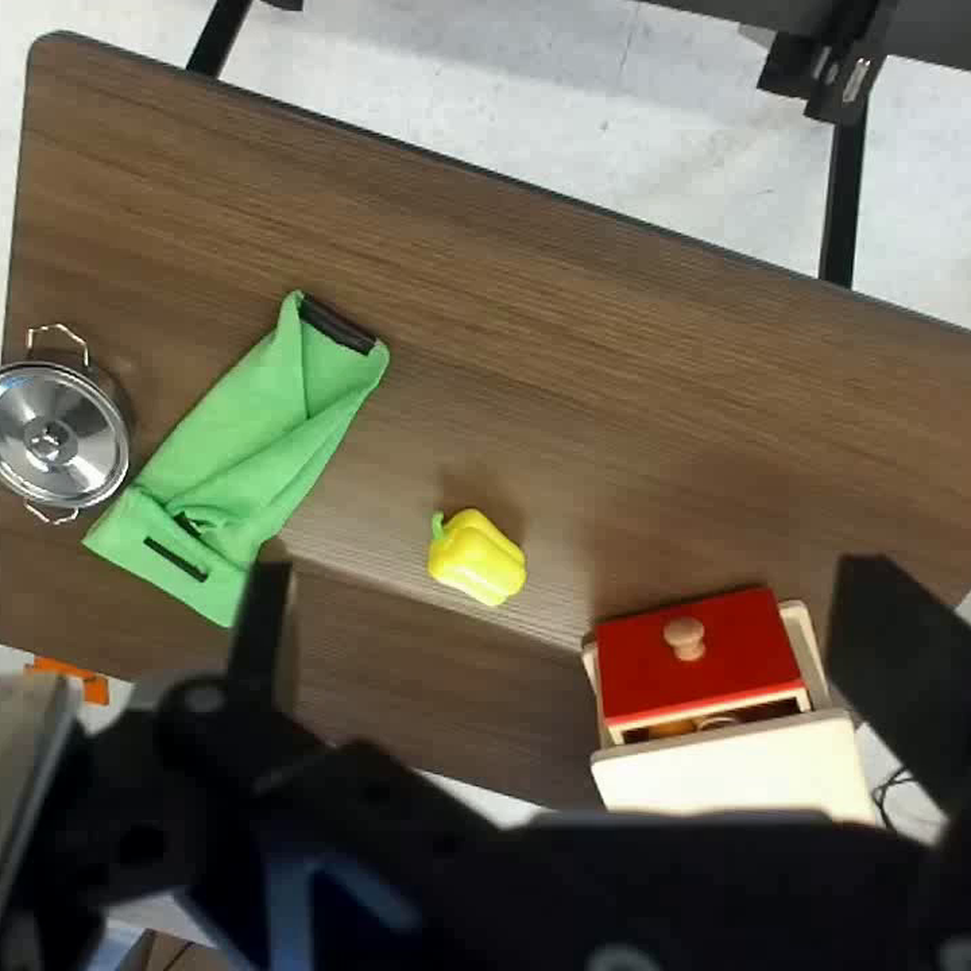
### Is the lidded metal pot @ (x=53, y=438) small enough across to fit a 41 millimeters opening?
No

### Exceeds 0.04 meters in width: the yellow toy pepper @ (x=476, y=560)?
Yes

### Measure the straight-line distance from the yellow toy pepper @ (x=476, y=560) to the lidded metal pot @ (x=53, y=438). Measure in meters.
0.272 meters

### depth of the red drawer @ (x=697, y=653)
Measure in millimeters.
621 millimeters

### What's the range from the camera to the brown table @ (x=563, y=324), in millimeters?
566 millimeters

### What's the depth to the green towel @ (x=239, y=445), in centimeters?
62.5 centimeters

